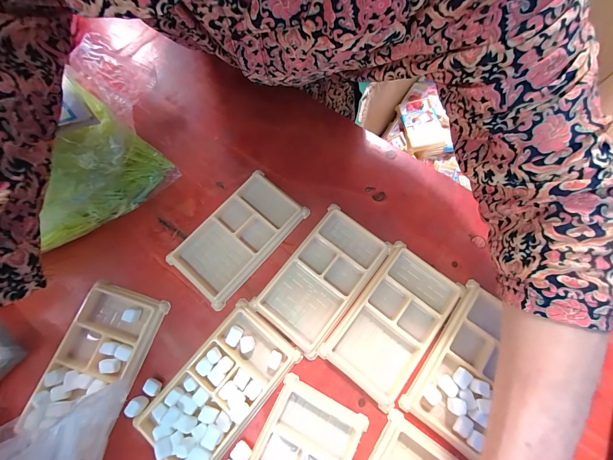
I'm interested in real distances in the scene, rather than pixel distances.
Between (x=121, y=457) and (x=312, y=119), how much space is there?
38.1 cm

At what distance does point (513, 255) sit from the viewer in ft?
0.668

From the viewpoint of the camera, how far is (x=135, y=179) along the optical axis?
0.303m

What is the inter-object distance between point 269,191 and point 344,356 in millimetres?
187

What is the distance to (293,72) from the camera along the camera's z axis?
25.4 centimetres

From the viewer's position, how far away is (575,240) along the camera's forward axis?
169 millimetres

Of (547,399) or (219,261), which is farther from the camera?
(219,261)

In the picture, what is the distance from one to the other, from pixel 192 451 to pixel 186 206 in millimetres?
226

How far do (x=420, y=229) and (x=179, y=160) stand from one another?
0.941ft

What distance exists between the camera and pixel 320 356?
261 millimetres

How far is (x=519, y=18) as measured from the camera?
0.147 meters

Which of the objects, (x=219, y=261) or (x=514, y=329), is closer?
(x=514, y=329)

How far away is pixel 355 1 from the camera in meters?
0.169

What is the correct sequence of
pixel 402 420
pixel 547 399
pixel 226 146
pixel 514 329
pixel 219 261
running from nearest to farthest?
pixel 547 399 → pixel 514 329 → pixel 402 420 → pixel 219 261 → pixel 226 146

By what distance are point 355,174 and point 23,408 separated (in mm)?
378

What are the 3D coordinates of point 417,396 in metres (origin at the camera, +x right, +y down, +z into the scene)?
(0.098, 0.147, 0.246)

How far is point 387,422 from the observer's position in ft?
0.802

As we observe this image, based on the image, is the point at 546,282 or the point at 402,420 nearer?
the point at 546,282

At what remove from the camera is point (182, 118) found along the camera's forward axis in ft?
1.146

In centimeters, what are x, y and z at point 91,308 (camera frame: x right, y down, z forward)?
(-21.4, 7.8, 27.6)

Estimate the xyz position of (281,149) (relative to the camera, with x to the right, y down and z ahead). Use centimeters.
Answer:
(-3.0, -9.7, 33.5)

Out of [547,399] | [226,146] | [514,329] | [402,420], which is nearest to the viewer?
[547,399]

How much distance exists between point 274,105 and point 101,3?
204 mm
